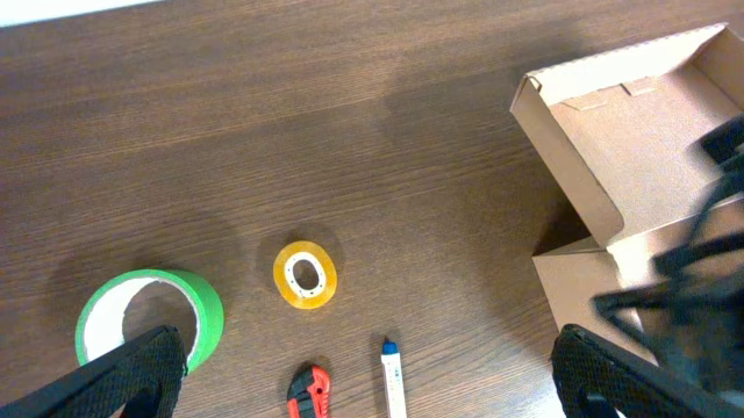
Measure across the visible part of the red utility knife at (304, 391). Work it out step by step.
Actual size ≈ 3.4 cm
Edge pixels: (288, 391), (329, 391)
Size in pixels = 329 − 288 = 41 px
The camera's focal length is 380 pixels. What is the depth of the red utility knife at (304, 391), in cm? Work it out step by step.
Distance = focal length × actual size / size in pixels = 380 × 3.4 / 41 = 31.5 cm
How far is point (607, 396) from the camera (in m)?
0.075
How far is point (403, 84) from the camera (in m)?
0.381
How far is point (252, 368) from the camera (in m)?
0.321
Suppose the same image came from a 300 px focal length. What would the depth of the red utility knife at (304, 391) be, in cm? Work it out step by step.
Distance = focal length × actual size / size in pixels = 300 × 3.4 / 41 = 24.9 cm
